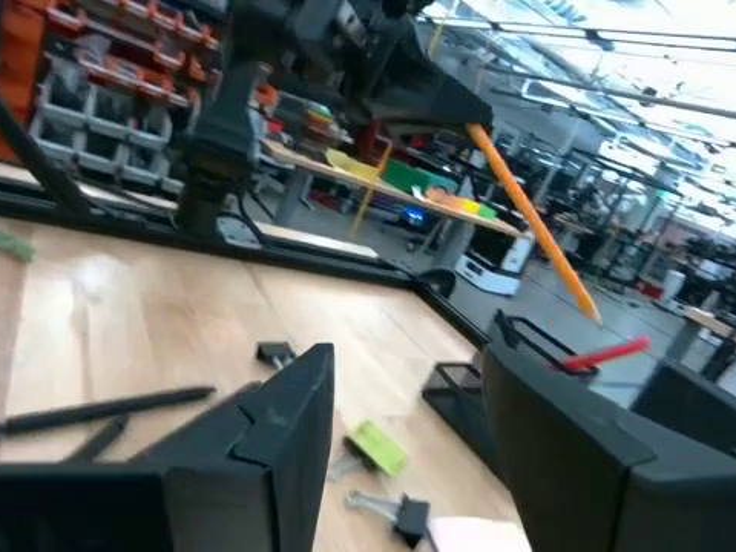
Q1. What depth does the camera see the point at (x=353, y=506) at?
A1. Roughly 329 millimetres.

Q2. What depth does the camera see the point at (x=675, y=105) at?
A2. Roughly 4988 millimetres.

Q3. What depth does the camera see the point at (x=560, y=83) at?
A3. Roughly 5334 millimetres.

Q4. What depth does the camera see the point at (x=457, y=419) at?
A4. Roughly 471 millimetres.

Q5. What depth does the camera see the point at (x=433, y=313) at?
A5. Roughly 764 millimetres.

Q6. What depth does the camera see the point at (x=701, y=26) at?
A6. Roughly 4629 millimetres.

